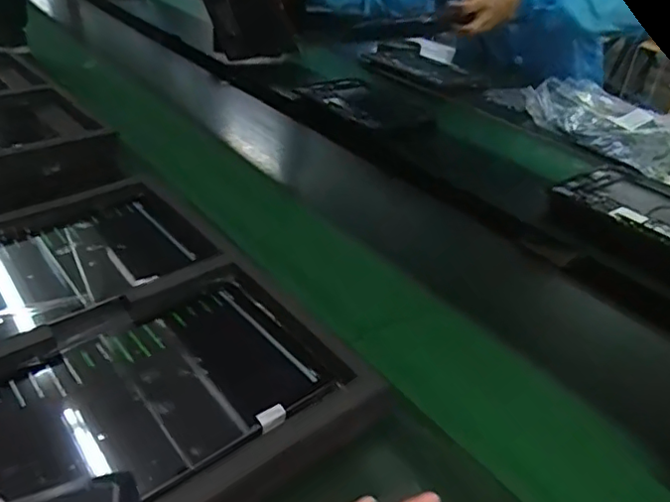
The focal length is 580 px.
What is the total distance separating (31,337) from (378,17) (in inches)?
56.10

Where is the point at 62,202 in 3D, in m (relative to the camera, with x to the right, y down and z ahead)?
(-0.305, -0.054, 0.651)

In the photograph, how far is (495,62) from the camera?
1.66 m

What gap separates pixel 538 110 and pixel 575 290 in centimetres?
53.5

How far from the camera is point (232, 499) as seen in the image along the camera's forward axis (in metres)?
0.36

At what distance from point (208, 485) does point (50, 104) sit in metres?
0.70

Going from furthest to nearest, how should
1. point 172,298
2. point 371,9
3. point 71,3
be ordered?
point 71,3, point 371,9, point 172,298

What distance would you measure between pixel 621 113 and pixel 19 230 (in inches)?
39.40

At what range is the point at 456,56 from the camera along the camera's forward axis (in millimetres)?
1701

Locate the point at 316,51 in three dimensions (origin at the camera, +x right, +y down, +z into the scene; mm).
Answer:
(-54, -577, 1663)

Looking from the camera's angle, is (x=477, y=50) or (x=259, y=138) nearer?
(x=259, y=138)

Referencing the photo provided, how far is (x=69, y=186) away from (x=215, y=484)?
509 mm

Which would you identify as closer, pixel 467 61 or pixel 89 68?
pixel 89 68

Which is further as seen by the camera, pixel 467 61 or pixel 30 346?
pixel 467 61

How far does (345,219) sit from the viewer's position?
4.120 feet

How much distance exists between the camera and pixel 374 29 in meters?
1.66

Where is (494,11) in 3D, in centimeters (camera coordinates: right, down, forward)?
(29.6, -44.3, 105.9)

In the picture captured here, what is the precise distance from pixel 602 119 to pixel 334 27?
0.88m

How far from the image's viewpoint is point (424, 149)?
1.15m

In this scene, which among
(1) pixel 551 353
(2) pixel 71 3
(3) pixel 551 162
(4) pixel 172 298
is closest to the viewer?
(4) pixel 172 298

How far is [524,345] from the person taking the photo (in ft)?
2.38

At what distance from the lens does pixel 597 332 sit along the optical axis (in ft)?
2.25

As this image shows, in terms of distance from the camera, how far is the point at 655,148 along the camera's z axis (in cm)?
95.8
